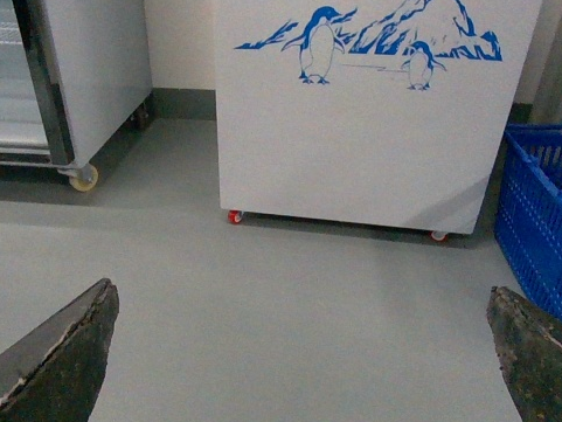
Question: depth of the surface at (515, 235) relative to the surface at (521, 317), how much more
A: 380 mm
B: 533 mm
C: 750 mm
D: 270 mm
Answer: C

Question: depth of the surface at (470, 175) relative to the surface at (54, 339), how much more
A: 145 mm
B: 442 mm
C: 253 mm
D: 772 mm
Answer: D

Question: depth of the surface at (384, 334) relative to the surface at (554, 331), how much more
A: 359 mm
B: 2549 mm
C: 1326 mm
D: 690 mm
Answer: D

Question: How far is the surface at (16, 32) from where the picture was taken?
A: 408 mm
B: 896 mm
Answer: B

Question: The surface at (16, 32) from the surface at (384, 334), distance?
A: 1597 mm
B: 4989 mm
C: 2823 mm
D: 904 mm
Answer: D

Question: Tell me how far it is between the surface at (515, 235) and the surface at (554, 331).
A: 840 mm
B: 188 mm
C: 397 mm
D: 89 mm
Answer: A

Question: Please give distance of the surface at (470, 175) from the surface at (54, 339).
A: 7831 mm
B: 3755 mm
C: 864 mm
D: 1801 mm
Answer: C

